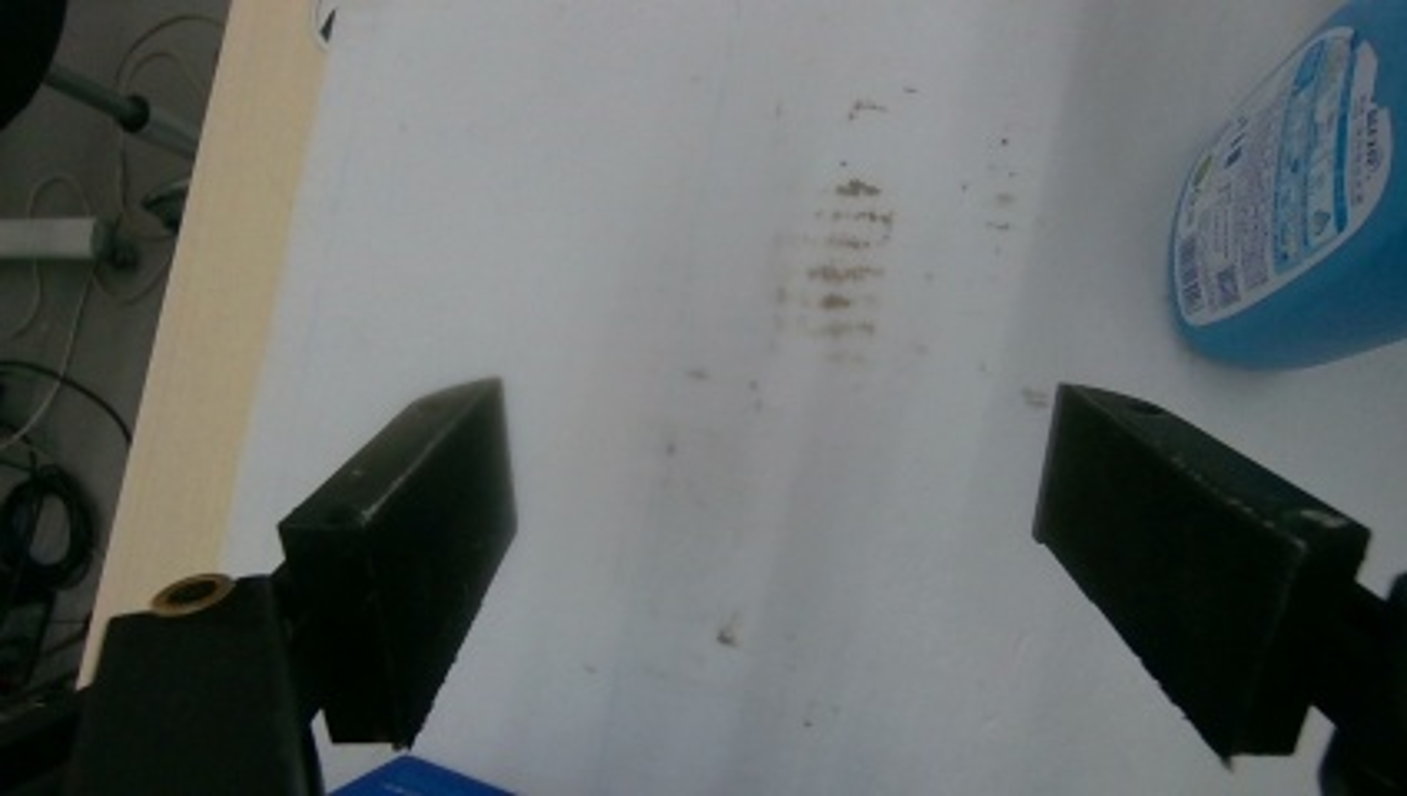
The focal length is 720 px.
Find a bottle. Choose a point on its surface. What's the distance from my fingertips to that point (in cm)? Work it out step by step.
Where the fingertips would meet: at (766, 446), depth ≈ 11.4 cm
Bottle: at (1285, 213), depth ≈ 17.8 cm
Ahead = object depth - fingertip depth = 17.8 - 11.4 = 6.4 cm
Right of the fingertips ≈ 13.6 cm
Down from the fingertips ≈ -5.4 cm
Distance = √(ahead² + right² + down²) = √(6.4² + 13.6² + (-5.4)²) = 16.0 cm
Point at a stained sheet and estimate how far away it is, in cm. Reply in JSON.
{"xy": [665, 333], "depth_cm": 29.3}
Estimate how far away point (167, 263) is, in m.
1.24
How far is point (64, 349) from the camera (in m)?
1.29
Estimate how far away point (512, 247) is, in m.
0.32
